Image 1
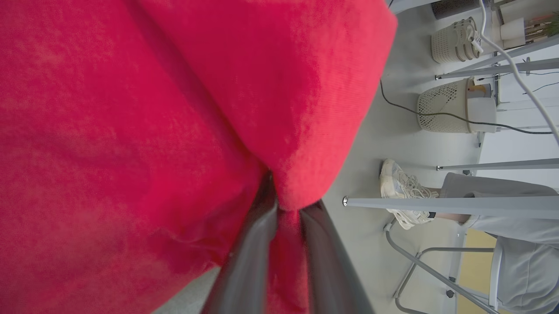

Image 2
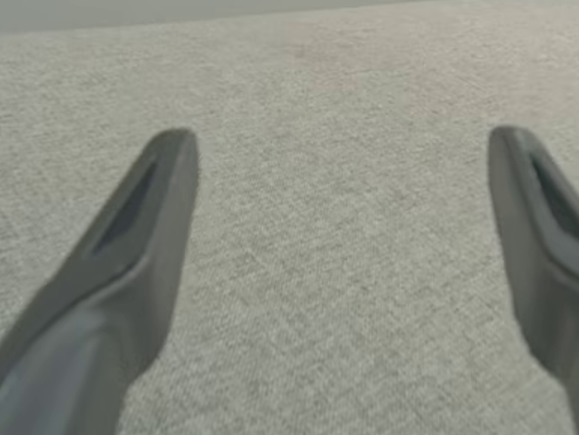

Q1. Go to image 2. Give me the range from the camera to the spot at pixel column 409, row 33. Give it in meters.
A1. 0.4

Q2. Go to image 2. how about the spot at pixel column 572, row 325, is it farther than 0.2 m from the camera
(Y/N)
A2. N.

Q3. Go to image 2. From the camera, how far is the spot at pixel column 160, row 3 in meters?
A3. 0.6

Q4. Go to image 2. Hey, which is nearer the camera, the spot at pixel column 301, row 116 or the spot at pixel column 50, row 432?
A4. spot at pixel column 50, row 432

